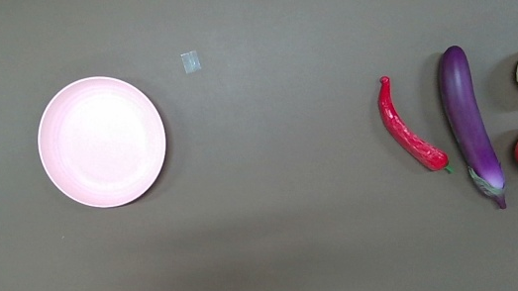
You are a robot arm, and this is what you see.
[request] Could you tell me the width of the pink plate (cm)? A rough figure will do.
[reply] 19cm
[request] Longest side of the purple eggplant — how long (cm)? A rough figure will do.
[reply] 22cm
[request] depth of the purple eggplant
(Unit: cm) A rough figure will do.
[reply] 53cm
